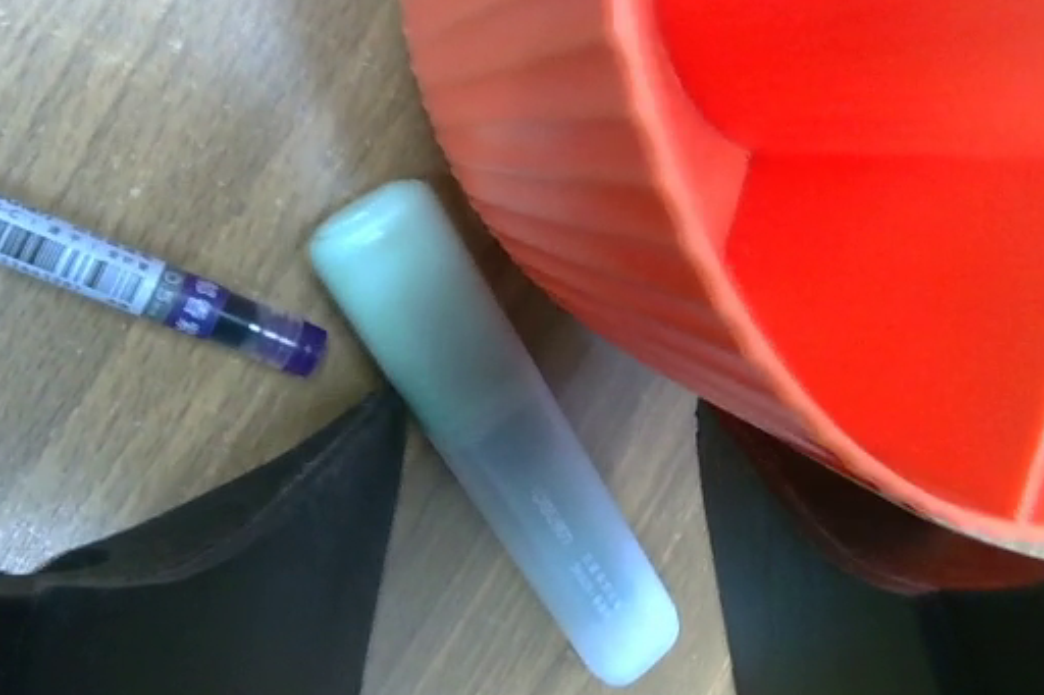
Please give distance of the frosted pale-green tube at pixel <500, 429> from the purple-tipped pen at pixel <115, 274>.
68mm
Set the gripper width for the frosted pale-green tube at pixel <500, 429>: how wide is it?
24mm
